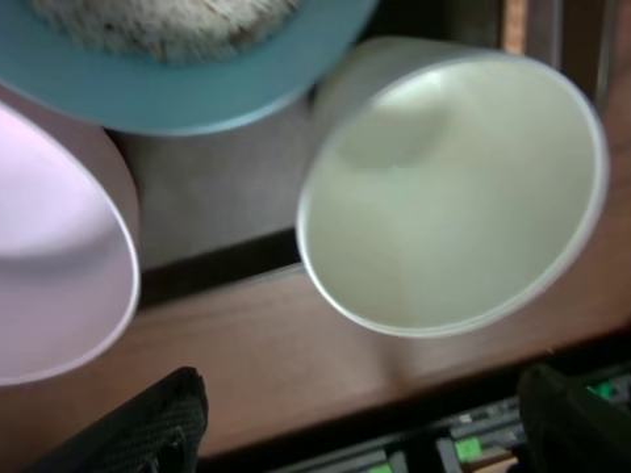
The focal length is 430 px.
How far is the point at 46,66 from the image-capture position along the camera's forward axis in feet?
0.397

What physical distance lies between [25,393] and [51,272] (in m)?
0.100

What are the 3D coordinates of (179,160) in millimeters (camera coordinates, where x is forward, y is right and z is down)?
(176, -53, -30)

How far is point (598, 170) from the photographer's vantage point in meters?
0.094

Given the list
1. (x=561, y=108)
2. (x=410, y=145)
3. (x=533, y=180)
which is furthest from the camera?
(x=410, y=145)

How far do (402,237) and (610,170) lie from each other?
0.428 feet

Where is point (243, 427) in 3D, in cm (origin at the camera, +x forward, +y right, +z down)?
(28.6, -4.6, 12.6)

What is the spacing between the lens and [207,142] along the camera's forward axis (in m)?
0.172

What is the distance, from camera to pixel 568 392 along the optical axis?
73 millimetres

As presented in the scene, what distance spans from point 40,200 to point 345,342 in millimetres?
162

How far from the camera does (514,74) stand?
0.092m

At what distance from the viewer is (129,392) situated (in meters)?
0.256

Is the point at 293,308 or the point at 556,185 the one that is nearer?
the point at 556,185

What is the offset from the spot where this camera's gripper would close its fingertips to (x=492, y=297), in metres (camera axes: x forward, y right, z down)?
(0.026, 0.043, -0.016)

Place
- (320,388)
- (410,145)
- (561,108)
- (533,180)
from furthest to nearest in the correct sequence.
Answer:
1. (320,388)
2. (410,145)
3. (533,180)
4. (561,108)

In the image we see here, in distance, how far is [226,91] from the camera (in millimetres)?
130

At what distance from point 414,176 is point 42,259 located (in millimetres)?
162

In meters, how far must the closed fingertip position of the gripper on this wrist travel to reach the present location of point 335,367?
0.172

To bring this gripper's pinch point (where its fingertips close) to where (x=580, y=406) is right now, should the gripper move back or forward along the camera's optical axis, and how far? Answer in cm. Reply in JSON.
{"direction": "back", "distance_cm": 2.6}

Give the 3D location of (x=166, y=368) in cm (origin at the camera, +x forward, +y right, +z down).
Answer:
(24.8, -8.3, 7.4)

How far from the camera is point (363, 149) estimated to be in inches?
6.83

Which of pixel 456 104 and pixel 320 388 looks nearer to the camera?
pixel 456 104

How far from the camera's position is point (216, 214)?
0.191 m

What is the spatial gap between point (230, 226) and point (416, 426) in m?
0.188

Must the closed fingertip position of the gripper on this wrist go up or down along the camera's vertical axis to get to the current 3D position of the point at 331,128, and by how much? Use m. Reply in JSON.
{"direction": "up", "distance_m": 0.058}

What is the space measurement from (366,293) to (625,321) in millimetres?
239
